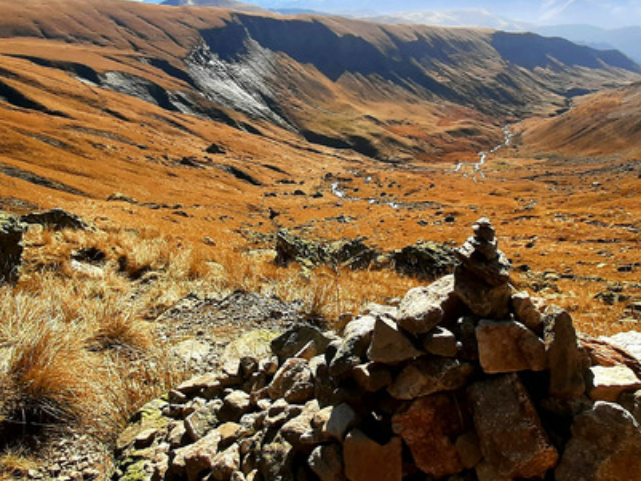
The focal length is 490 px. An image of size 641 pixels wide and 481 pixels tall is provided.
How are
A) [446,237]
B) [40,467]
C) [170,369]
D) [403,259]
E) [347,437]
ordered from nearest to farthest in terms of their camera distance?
[347,437] → [40,467] → [170,369] → [403,259] → [446,237]

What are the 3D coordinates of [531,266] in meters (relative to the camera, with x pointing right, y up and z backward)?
(13.67, -1.68, -31.60)

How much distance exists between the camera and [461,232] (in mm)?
45666

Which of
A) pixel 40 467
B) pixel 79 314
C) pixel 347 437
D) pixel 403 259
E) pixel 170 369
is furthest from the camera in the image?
pixel 403 259

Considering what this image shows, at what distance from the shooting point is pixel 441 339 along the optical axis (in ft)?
10.6

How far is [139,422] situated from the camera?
5165 millimetres

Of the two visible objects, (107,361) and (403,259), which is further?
(403,259)

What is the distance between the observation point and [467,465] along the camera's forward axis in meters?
3.08

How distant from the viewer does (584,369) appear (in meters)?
3.18

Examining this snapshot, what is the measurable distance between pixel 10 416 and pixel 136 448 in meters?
1.45

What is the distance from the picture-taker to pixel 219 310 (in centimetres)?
956

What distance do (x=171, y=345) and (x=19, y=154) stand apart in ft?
173

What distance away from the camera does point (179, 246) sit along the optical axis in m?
16.6

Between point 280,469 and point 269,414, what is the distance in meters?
0.73

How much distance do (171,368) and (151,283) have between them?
6024 mm

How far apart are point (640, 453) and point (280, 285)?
8.77 m

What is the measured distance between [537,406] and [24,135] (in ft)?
222

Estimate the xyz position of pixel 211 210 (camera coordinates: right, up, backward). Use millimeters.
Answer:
(-11453, 3165, -51104)

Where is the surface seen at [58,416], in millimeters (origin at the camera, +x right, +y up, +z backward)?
(-2849, -1913, -5262)

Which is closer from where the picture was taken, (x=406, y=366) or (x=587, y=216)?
(x=406, y=366)

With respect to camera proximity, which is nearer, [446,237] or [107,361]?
[107,361]

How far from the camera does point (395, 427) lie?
320 centimetres

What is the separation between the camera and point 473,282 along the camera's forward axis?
3.43m
